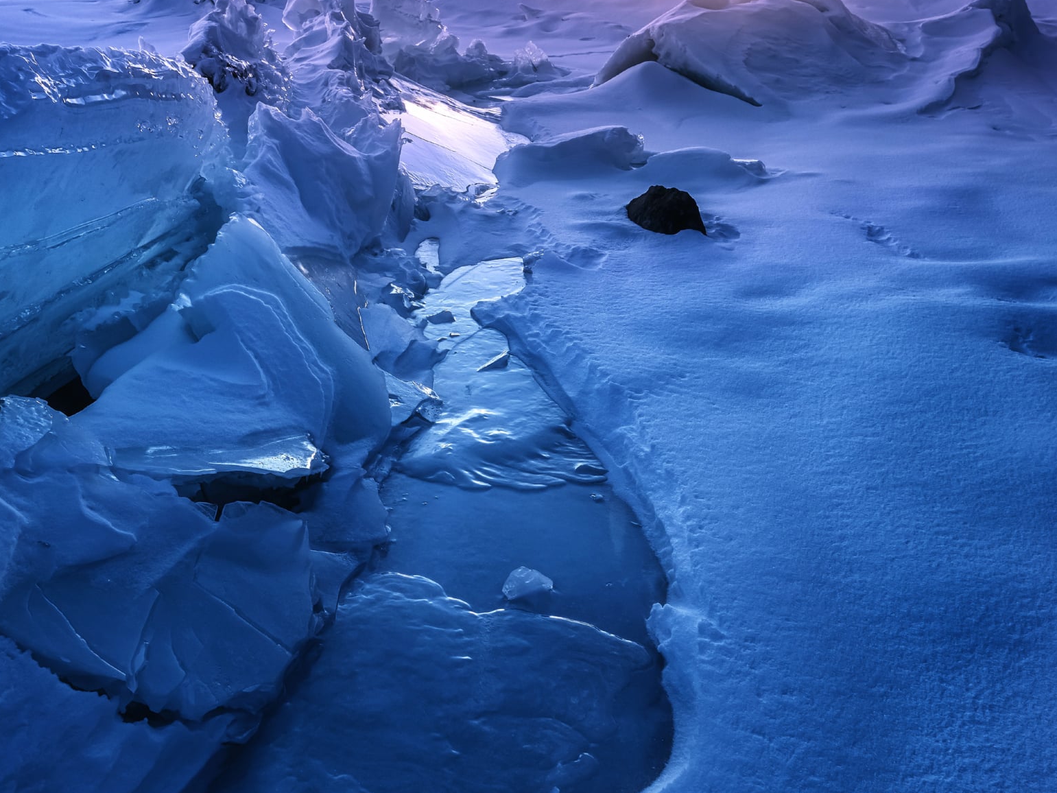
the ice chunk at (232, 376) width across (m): 0.60
